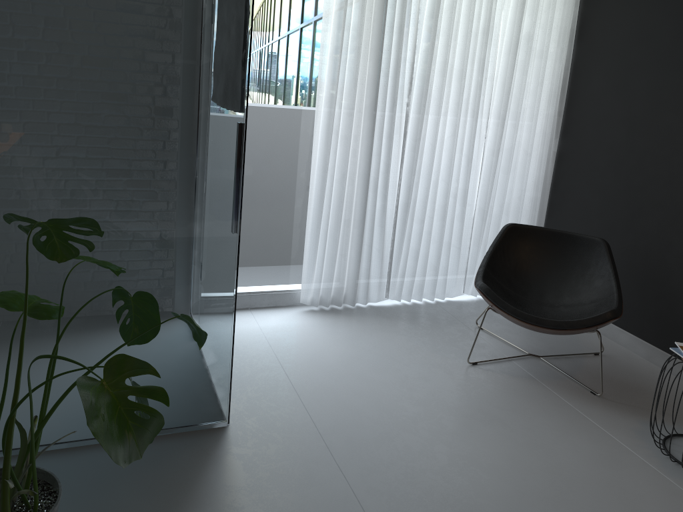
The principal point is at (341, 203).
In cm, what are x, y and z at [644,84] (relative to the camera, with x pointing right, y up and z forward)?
(182, 72, 354)

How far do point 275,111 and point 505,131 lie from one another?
1588 millimetres

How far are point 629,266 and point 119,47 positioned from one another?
3.15 m

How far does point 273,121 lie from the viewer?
11.6 feet

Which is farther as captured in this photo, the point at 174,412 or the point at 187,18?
the point at 174,412

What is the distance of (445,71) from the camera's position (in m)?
3.70

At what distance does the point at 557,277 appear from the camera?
11.6 feet

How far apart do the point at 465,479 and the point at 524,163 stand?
2.42m

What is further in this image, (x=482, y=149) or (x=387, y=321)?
(x=482, y=149)

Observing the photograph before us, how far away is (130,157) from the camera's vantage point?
82.6 inches

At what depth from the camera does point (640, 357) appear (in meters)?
3.54

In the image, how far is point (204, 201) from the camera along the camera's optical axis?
7.32ft

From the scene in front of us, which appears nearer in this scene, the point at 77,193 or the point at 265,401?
the point at 77,193

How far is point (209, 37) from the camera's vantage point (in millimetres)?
2100

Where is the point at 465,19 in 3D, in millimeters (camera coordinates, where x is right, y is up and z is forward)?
(780, 1159, 3715)

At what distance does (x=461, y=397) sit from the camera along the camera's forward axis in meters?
2.89

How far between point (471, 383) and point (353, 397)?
2.18 feet

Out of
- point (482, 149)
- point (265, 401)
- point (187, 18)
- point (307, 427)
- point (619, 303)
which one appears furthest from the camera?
point (482, 149)

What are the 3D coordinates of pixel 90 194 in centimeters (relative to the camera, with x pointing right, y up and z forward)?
(-89, 3, 208)

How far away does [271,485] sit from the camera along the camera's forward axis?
85.0 inches

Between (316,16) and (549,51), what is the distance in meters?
1.65

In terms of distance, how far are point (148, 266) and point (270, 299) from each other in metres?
1.60

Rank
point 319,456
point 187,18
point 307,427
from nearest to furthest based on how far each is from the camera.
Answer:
1. point 187,18
2. point 319,456
3. point 307,427
